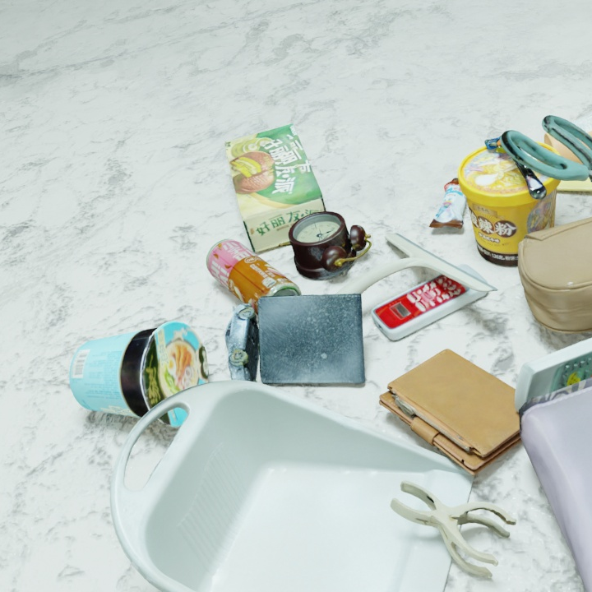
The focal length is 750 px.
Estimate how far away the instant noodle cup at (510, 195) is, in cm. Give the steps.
Endpoints: (499, 138), (499, 265)
Actual size ≈ 15.1 cm
Size in pixels = 265 − 138 = 127 px
Depth = focal length × actual size / size in pixels = 750 × 15.1 / 127 = 89.2 cm
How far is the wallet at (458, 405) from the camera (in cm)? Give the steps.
Endpoints: (408, 370), (512, 445)
Actual size ≈ 12.4 cm
Size in pixels = √((512 − 408)² + (445 − 370)²) = 128 px
Depth = focal length × actual size / size in pixels = 750 × 12.4 / 128 = 72.7 cm
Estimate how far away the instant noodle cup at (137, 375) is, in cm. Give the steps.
Endpoints: (69, 387), (206, 355)
Actual size ≈ 15.2 cm
Size in pixels = √((206 − 69)² + (387 − 355)²) = 141 px
Depth = focal length × actual size / size in pixels = 750 × 15.2 / 141 = 80.9 cm
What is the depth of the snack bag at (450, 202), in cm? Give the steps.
Endpoints: (456, 178), (438, 227)
Actual size ≈ 7.0 cm
Size in pixels = √((456 − 438)² + (227 − 178)²) = 52 px
Depth = focal length × actual size / size in pixels = 750 × 7.0 / 52 = 101.0 cm
